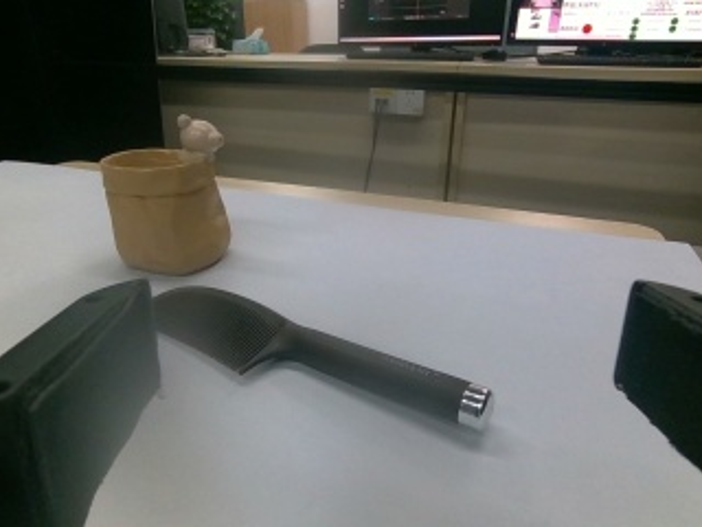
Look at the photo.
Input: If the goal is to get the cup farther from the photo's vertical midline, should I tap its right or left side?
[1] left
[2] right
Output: [2] right
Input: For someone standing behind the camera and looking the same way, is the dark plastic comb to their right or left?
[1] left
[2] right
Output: [1] left
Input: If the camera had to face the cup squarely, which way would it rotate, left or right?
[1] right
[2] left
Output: [2] left
